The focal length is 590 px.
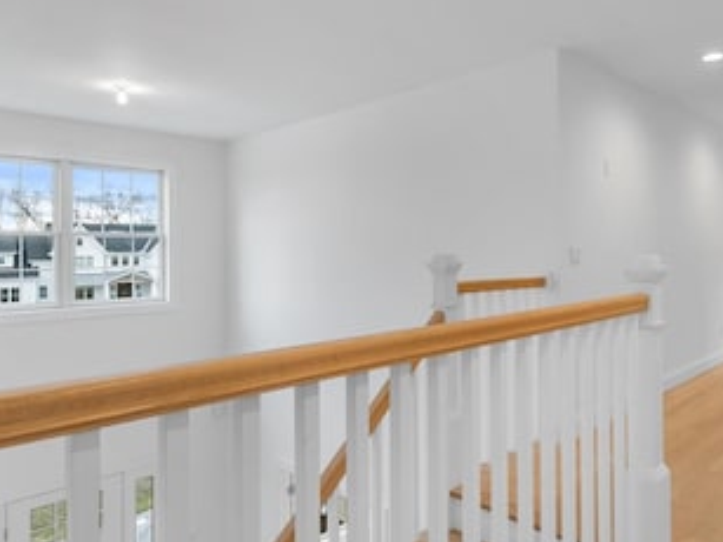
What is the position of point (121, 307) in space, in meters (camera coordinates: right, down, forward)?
(-2.13, 0.31, 5.83)

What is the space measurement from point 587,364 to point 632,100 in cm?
300

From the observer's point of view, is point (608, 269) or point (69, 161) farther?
point (69, 161)

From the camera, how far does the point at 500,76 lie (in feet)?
11.9

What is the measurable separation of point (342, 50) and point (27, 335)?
363 centimetres

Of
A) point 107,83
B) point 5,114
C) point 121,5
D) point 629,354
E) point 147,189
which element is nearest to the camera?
point 629,354

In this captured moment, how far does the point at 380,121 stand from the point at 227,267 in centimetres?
269

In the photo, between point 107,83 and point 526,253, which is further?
point 107,83

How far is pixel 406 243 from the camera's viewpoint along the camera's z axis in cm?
440

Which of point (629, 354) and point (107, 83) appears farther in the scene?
point (107, 83)

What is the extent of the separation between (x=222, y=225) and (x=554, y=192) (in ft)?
13.3

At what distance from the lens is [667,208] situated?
443cm

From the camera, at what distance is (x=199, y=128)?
228 inches

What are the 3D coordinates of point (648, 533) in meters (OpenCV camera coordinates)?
(1.02, 0.92, 1.97)

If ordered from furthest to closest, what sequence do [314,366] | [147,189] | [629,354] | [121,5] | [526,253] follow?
[147,189], [526,253], [121,5], [629,354], [314,366]

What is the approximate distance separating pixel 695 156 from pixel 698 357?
1.77 m

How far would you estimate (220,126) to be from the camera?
18.5 ft

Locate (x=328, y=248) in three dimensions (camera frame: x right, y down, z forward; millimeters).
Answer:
(-231, -208, 5141)

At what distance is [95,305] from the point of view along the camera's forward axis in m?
5.73

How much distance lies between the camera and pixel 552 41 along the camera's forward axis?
319 cm

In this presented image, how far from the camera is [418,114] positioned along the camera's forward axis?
13.8ft

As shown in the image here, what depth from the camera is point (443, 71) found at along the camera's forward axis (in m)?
3.80

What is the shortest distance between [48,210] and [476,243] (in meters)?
3.87
